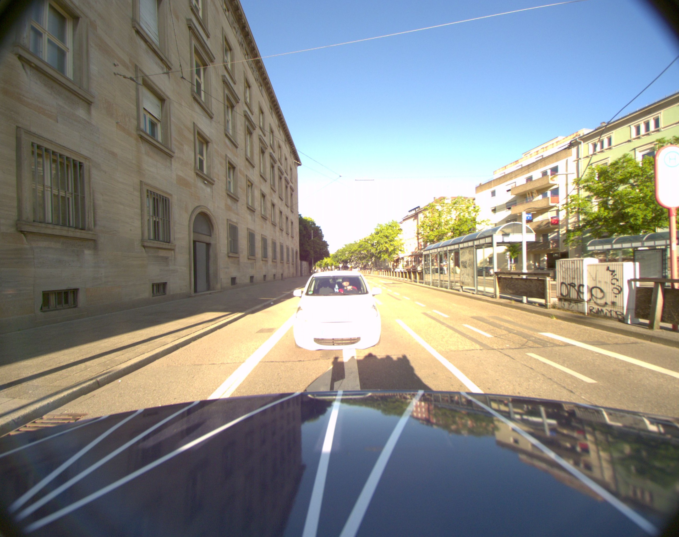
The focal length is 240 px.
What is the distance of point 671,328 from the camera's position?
4490 mm

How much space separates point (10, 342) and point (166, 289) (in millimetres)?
4969

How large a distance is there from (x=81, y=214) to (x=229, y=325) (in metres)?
5.16

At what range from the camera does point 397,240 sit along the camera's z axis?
6489cm

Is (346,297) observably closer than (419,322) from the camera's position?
Yes

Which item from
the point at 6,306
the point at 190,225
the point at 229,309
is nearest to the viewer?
the point at 6,306

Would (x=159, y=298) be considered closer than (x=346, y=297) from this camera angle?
No

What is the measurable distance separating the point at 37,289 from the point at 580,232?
139ft

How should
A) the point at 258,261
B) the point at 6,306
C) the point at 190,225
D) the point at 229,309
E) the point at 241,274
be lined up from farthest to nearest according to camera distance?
the point at 258,261
the point at 241,274
the point at 190,225
the point at 229,309
the point at 6,306

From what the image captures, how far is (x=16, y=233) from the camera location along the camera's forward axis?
5.41 m

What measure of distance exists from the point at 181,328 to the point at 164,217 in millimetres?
6101

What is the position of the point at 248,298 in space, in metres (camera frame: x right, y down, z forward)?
(-5.04, 1.46, 12.98)

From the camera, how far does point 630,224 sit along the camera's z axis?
803 inches

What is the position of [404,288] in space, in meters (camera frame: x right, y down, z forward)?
(4.52, 1.26, 16.97)

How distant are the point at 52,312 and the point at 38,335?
791 mm

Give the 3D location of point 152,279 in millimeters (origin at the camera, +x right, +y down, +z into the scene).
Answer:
(-7390, 311, 9355)

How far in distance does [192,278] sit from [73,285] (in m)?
5.31

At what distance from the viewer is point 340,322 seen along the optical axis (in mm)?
4094

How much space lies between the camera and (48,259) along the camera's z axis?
6070 mm

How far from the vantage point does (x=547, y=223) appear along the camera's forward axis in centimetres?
3020

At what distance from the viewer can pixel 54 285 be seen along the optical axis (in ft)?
20.2

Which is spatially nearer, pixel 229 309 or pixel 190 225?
pixel 229 309

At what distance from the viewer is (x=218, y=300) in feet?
38.4
